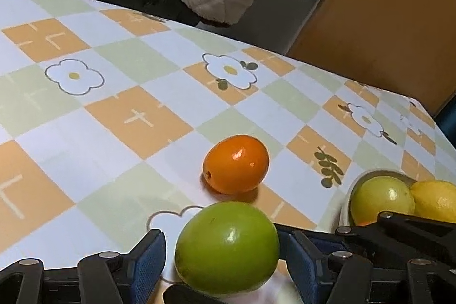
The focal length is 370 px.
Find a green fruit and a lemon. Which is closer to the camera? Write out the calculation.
Green fruit: at (228, 246), depth ≈ 14.6 cm
Lemon: at (440, 200), depth ≈ 25.2 cm
Depths: 14.6 < 25.2
Answer: green fruit
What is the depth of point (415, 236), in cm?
15.4
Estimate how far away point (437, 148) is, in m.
0.479
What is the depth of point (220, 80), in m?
0.326
